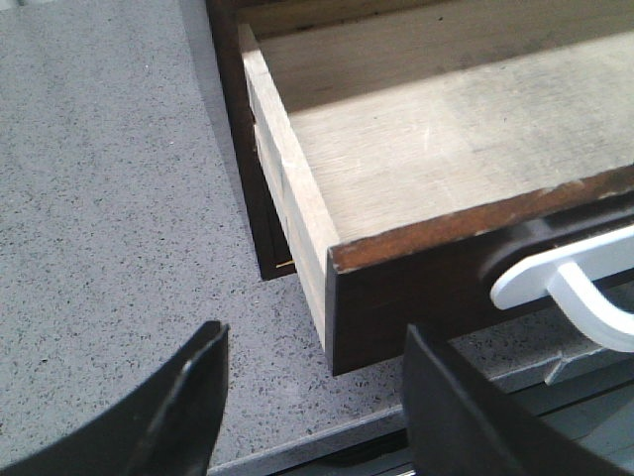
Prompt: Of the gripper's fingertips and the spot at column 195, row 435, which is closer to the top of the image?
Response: The gripper's fingertips are nearer the top of the image than the spot at column 195, row 435.

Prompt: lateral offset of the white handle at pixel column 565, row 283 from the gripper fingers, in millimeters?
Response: Estimate: 82 mm right.

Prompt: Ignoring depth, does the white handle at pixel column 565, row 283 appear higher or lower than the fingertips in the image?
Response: In the image, the white handle at pixel column 565, row 283 appears higher than the fingertips.

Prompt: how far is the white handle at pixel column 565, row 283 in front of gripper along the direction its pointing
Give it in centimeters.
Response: 4.5 cm ahead.

